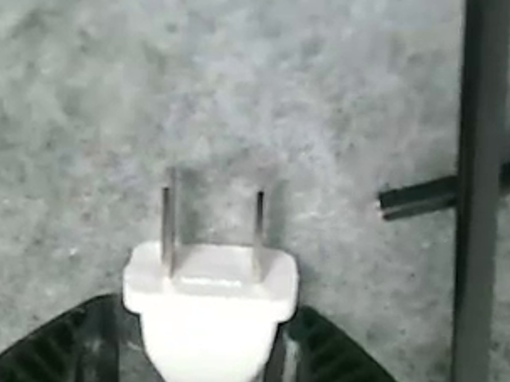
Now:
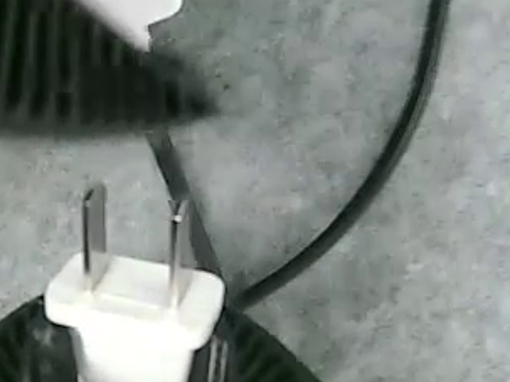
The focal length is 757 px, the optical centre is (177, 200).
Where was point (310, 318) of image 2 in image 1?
out of view
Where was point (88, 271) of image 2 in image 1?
moved
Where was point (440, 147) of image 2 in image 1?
out of view
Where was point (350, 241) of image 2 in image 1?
out of view
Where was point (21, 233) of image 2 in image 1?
out of view
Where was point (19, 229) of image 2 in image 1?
out of view
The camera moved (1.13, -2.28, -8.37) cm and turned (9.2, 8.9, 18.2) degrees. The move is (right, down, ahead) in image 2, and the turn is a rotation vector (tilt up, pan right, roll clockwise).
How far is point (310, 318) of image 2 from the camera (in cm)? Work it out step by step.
Match in image 1: out of view, so can't triangulate
Depth by eye ≈ 20.2 cm
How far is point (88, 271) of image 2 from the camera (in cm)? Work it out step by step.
Match in image 1: it moved, so can't triangulate
Depth by eye ≈ 11.3 cm
